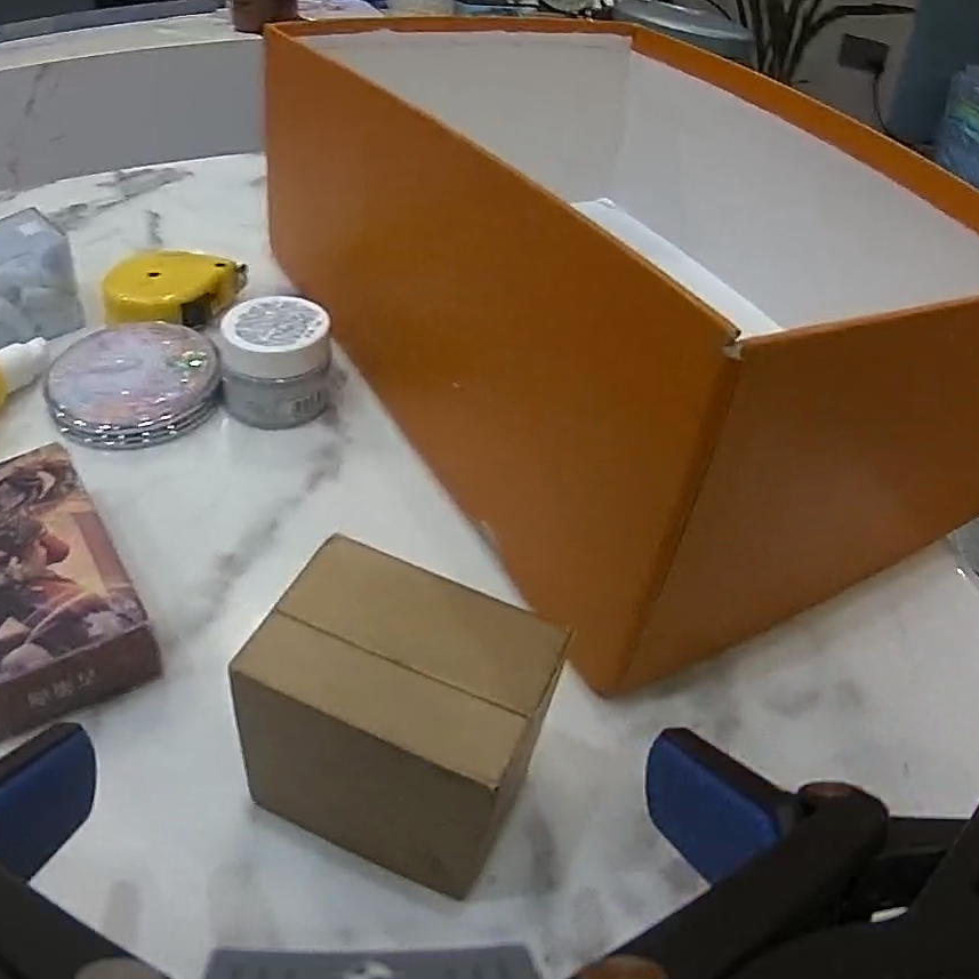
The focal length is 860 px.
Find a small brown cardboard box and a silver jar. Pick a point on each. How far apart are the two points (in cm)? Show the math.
Small brown cardboard box: at (398, 707), depth ≈ 16.1 cm
Silver jar: at (274, 363), depth ≈ 29.4 cm
Gap across the image ≈ 10.0 cm
Depth gap = 29.4 - 16.1 = 13.3 cm
Straight-line distance = √(gap across the image² + depth gap²) = √(10.0² + 13.3²) = 16.6 cm
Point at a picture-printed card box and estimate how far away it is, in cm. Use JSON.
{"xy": [26, 583], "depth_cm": 22.5}
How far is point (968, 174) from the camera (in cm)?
169.0
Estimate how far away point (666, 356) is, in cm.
16.6
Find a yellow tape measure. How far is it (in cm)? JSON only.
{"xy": [167, 289], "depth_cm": 34.9}
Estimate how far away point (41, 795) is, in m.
0.11
